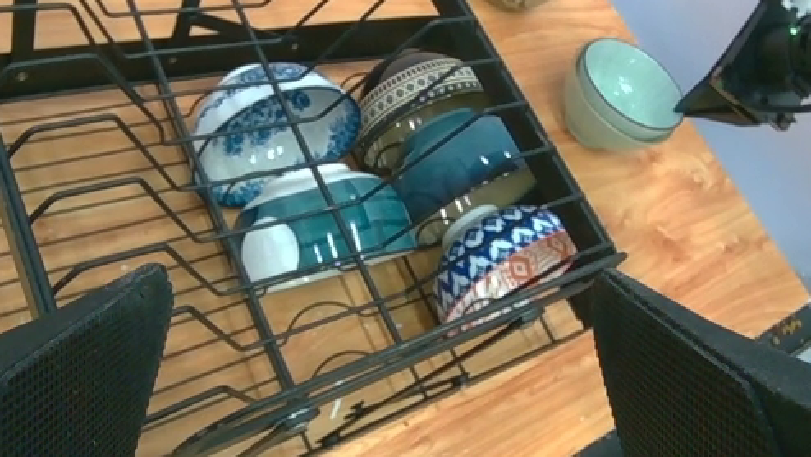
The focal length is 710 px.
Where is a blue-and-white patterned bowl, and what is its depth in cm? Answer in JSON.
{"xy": [253, 147], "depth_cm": 48.0}
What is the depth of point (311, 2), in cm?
64.7
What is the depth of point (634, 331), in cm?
12.5
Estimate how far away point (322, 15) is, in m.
0.644
